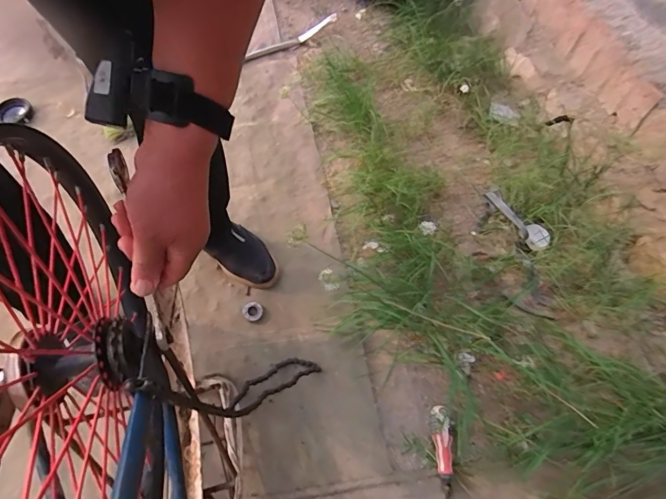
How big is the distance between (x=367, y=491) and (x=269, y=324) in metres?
0.342

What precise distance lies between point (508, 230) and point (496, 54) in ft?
1.820

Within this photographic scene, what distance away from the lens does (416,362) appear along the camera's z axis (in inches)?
32.15

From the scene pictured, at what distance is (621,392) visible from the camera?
0.771 metres

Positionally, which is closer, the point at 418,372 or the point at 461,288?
the point at 418,372

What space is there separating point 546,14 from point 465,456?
1022mm

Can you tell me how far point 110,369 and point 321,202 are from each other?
0.714 m

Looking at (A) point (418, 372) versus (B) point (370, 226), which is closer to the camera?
(A) point (418, 372)

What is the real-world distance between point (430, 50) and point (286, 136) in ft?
1.606

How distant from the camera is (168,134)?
0.301 m

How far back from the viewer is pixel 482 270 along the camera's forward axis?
2.892ft

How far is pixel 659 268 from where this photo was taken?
2.797 feet

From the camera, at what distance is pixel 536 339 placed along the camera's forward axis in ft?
2.778

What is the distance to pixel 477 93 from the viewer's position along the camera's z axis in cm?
114.2

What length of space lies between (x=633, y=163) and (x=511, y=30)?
534 millimetres

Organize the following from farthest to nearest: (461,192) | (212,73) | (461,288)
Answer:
(461,192) → (461,288) → (212,73)

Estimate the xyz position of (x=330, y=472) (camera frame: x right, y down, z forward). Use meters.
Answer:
(-0.007, 0.383, 0.712)

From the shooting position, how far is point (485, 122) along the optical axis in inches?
44.17

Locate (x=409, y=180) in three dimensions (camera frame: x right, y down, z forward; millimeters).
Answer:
(175, -162, 985)

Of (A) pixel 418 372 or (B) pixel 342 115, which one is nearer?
(A) pixel 418 372

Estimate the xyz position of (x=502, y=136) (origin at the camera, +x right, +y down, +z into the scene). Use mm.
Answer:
(424, -288, 1090)

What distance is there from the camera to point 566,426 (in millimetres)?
741

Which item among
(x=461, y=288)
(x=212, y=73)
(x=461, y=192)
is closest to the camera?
(x=212, y=73)
